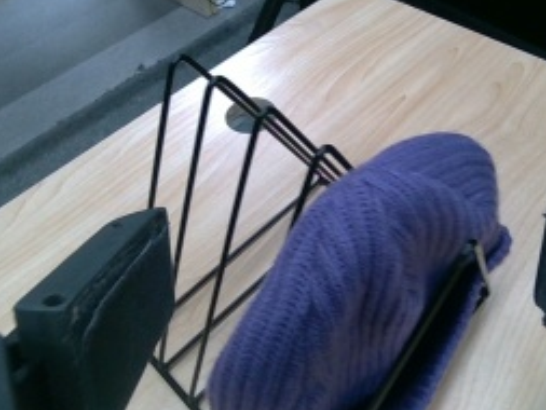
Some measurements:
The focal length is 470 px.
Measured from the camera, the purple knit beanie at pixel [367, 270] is 15.0 centimeters away.
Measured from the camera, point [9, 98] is 143.7 centimeters away.
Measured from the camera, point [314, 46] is 50.3 centimeters away.
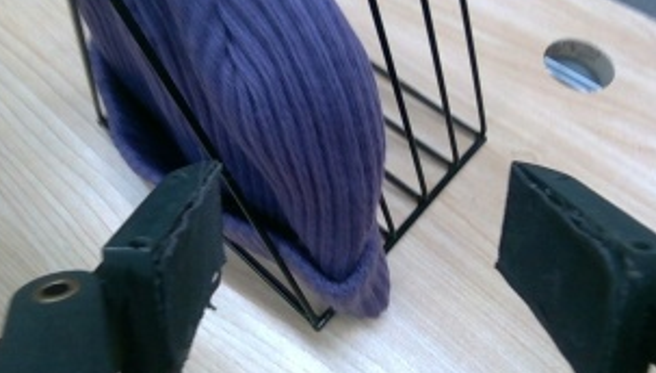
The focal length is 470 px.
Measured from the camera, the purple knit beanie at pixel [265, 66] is 13.4 centimeters away.
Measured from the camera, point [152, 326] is 6.9 centimeters away.
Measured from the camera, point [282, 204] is 18.0 centimeters away.
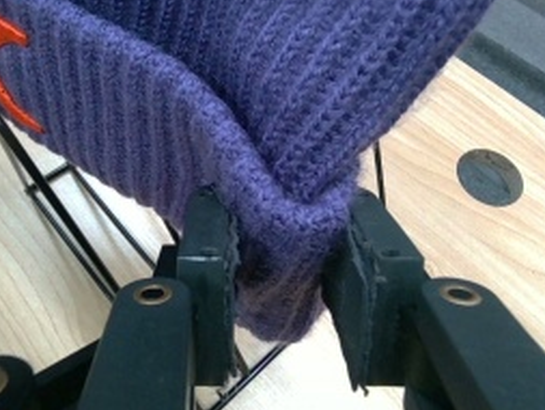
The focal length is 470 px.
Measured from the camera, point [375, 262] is 7.2 centimeters away.
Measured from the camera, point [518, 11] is 134.4 centimeters away.
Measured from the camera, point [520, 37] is 129.5 centimeters away.
